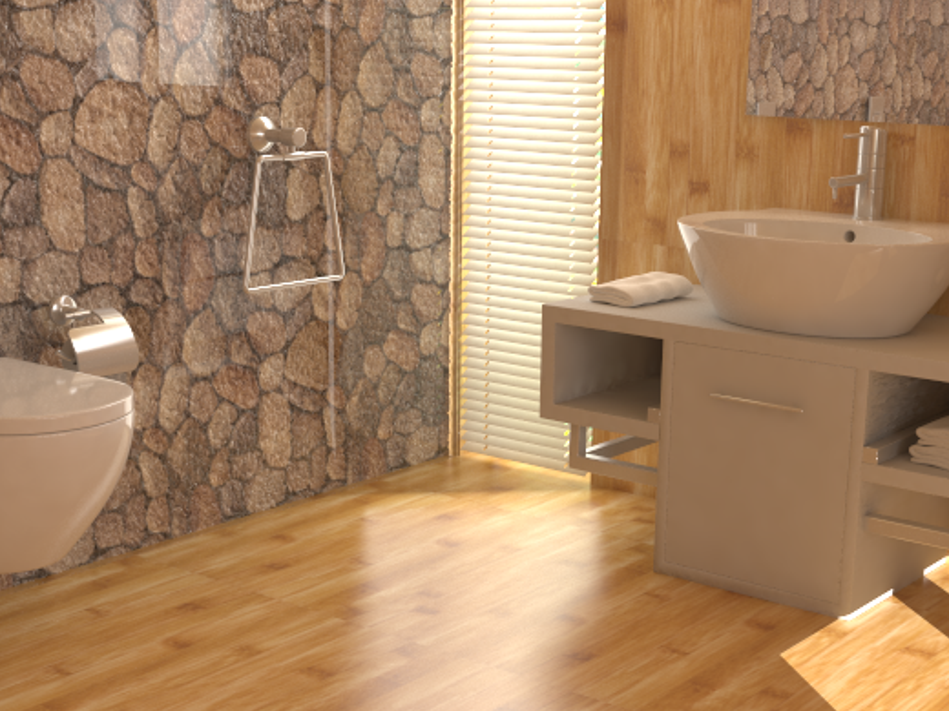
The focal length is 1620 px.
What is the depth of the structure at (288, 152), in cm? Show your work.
Edge pixels: (261, 114), (255, 293)
Real size ≈ 41.7 cm
Apparent size = √((261 − 255)² + (293 − 114)²) = 179 px
Distance from the camera = focal length × real size / apparent size = 1620 × 41.7 / 179 = 377.4 cm
